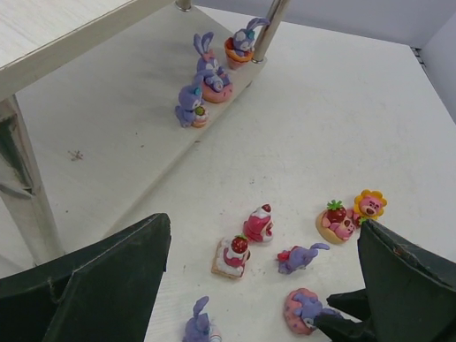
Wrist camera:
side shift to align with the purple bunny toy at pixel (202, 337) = Left 3 inches.
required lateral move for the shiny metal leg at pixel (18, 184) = Left.
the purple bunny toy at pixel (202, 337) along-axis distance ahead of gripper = 1 inch.
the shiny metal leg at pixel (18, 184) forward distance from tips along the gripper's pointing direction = 2 inches.
